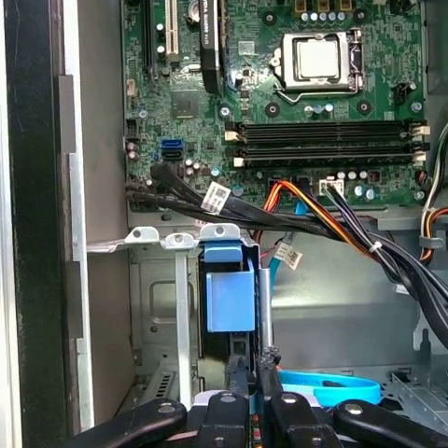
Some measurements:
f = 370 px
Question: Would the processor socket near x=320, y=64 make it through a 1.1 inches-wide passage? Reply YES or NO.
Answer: NO.

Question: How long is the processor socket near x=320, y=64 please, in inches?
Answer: 2.9 inches.

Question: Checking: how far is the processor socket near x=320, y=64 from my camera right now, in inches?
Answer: 11.7 inches.

